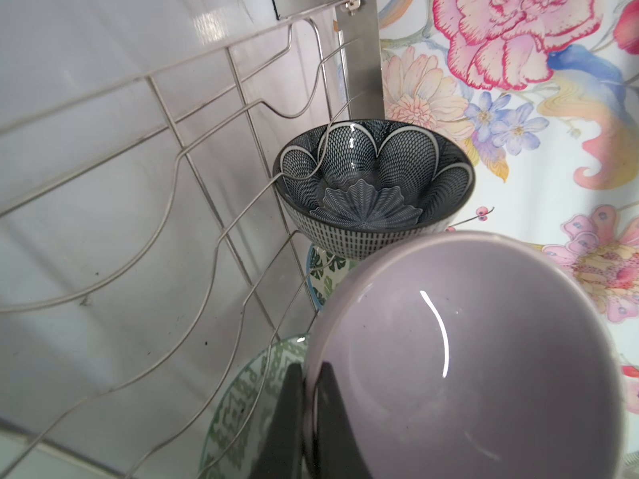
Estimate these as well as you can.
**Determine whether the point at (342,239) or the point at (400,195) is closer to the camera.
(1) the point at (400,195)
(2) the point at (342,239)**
2

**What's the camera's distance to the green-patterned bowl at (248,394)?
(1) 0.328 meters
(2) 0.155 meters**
2

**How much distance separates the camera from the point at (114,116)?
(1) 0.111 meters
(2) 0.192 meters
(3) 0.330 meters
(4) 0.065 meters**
1

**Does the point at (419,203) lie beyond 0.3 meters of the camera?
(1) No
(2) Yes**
1

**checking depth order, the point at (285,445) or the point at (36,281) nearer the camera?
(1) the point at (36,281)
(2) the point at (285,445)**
2

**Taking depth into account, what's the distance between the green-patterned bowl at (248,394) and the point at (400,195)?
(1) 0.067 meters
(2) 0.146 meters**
2

